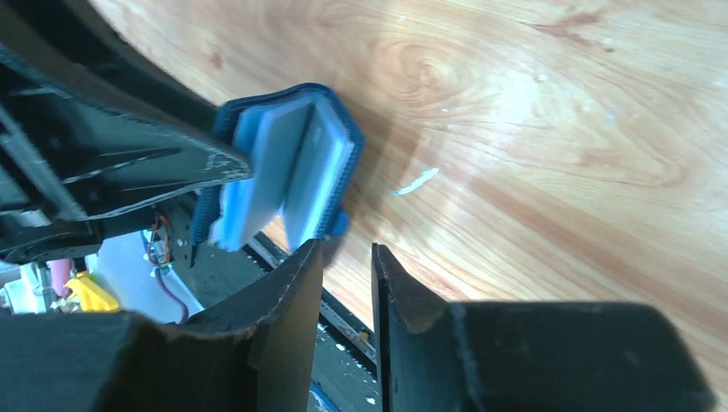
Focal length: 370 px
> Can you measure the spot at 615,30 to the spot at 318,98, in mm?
135
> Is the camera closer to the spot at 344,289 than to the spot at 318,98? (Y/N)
N.
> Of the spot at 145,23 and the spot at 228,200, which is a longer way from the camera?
spot at 145,23
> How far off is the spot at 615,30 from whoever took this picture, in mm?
134
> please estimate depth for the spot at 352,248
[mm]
246
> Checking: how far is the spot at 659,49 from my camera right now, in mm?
127
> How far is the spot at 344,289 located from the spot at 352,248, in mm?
34
